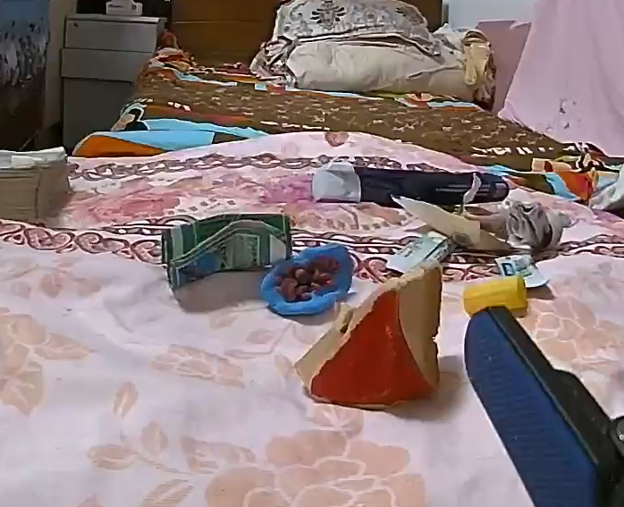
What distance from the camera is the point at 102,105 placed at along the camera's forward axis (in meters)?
2.17

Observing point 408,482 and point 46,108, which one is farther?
point 46,108

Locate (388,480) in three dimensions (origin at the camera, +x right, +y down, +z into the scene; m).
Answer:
(0.024, 0.068, 0.153)

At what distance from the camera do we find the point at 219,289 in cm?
26.2

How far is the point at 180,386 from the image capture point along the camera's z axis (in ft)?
0.59

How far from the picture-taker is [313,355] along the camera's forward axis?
0.21 meters

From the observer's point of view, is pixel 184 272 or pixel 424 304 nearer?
pixel 424 304

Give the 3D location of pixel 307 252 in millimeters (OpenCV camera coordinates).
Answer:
(-2, 0, 262)

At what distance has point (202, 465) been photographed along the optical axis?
149 millimetres

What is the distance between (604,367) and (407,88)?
2.16 meters

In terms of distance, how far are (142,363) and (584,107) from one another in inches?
72.11

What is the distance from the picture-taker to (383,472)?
157 millimetres

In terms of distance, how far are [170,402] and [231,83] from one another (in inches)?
77.58

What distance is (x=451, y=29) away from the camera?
8.158ft

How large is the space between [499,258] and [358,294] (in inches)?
4.27

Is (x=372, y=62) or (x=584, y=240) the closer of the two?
(x=584, y=240)

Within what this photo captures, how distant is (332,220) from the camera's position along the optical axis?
1.164ft
